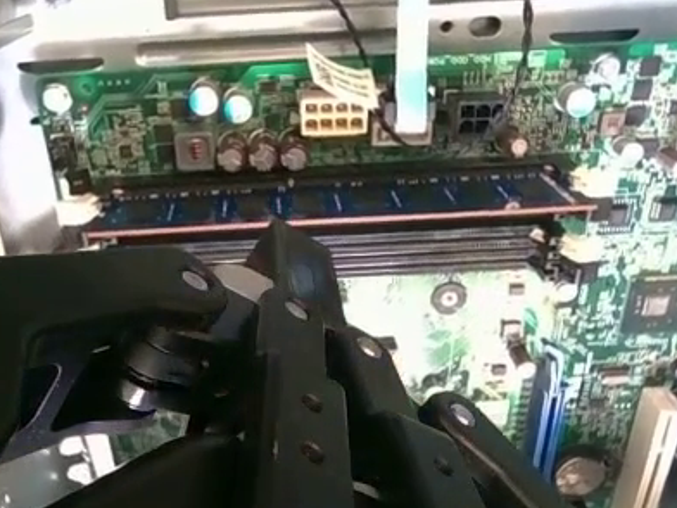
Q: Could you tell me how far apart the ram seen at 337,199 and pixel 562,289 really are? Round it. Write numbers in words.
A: nine centimetres
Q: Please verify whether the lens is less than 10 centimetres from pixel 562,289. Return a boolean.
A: false
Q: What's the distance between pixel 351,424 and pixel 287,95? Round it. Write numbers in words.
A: twelve centimetres
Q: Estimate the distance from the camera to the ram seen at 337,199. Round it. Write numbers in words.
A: nineteen centimetres
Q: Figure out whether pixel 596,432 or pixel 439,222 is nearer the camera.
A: pixel 439,222
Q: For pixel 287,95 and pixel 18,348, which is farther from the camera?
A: pixel 287,95
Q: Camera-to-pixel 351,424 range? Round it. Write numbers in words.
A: eleven centimetres
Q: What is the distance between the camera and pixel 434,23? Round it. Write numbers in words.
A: twenty centimetres
